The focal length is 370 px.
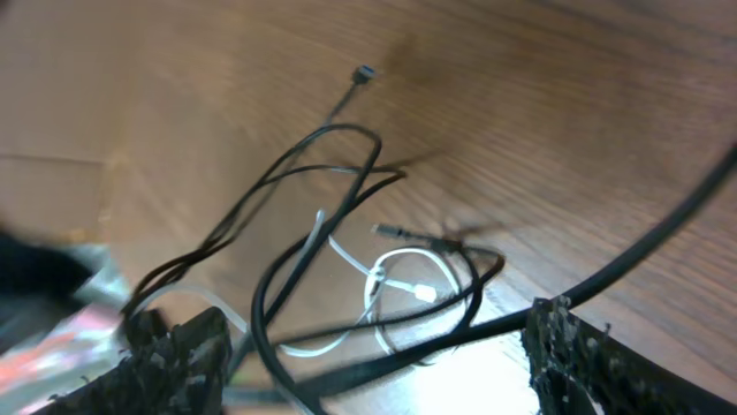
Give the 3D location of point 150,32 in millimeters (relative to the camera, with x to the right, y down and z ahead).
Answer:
(-421, -338, 726)

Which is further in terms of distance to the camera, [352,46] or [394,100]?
[352,46]

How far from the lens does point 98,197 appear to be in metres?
0.87

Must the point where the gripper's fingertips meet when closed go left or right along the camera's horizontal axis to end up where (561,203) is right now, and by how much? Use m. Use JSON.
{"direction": "right", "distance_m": 0.137}

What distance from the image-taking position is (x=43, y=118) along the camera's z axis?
73.0 centimetres

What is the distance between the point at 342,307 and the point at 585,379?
33.5cm

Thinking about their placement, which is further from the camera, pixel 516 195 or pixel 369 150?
pixel 369 150

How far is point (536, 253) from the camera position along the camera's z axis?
10.60 inches

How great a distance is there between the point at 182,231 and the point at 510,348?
542 millimetres

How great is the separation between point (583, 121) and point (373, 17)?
8.79 inches

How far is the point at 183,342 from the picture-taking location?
0.07 meters

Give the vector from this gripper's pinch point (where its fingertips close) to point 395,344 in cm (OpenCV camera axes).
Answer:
(2.8, 9.4, 25.1)

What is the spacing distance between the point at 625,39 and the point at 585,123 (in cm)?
5.6

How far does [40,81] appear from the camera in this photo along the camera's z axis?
0.70 m

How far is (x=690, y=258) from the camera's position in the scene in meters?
0.21

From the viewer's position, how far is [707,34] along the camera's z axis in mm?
213

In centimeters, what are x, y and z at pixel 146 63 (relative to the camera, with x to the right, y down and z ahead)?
(-43.1, -27.9, 73.1)

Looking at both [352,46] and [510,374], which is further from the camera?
[352,46]

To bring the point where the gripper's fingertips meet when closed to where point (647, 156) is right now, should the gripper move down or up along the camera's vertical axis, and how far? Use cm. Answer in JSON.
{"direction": "up", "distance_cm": 6.5}

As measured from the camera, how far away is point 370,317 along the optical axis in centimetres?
36.5

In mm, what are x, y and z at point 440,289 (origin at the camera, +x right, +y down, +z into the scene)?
(64, 71, 317)

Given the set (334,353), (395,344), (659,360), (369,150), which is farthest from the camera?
(334,353)

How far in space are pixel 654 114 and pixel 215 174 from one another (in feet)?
1.70

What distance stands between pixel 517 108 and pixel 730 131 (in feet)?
0.39

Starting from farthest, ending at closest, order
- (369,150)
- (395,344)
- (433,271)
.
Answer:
(369,150)
(395,344)
(433,271)

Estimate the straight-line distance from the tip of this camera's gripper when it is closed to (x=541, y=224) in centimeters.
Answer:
21.5

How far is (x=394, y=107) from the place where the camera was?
1.153 feet
